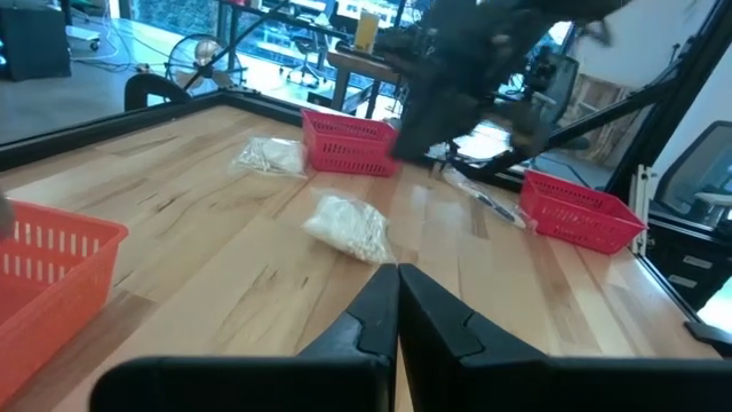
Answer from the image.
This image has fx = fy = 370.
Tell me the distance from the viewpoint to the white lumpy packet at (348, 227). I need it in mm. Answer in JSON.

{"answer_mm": 362}

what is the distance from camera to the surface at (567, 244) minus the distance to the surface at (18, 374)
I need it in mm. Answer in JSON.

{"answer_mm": 332}

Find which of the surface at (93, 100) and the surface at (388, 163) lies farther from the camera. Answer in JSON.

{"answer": "surface at (93, 100)"}

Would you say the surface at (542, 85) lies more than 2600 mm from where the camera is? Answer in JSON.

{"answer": false}

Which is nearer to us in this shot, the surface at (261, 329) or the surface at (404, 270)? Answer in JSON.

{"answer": "surface at (404, 270)"}

